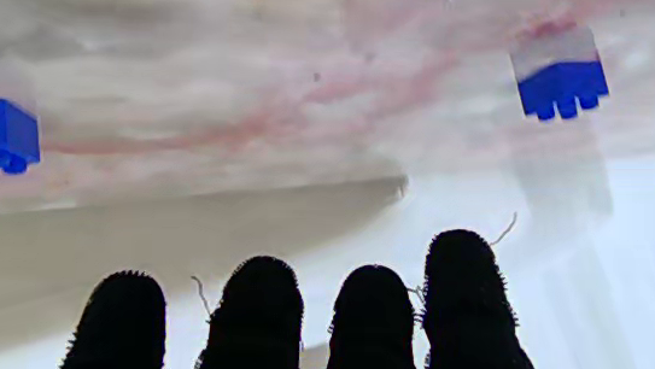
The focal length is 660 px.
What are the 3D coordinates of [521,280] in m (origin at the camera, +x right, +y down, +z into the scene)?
(0.175, 0.086, 0.585)

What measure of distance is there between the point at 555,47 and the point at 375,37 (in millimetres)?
96

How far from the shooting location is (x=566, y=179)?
64.2 centimetres

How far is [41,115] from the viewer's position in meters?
0.28

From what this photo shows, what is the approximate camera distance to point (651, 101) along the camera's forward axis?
0.43 metres

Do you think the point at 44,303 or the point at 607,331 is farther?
the point at 607,331

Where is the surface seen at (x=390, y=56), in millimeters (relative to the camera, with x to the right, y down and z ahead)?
(27, -54, 275)

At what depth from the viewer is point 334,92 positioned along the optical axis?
1.010ft

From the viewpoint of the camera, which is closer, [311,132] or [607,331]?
[311,132]

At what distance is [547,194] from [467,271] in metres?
0.54

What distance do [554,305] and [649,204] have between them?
18.0cm

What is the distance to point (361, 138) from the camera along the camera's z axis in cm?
40.2

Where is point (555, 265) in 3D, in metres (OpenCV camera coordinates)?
(0.213, 0.076, 0.607)

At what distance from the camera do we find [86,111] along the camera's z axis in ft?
0.92

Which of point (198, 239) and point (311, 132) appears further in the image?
point (198, 239)

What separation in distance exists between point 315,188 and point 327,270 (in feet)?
0.21

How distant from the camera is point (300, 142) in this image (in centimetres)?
38.5

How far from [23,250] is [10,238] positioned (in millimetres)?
11

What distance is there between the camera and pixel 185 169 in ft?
1.32

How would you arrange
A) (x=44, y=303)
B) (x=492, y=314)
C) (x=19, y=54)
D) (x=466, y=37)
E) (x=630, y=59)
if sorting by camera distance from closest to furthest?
(x=492, y=314) < (x=19, y=54) < (x=466, y=37) < (x=630, y=59) < (x=44, y=303)

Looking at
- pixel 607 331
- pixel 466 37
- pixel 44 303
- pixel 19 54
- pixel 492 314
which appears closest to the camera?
pixel 492 314

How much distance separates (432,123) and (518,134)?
0.321 feet

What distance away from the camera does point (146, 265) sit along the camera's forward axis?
1.451ft
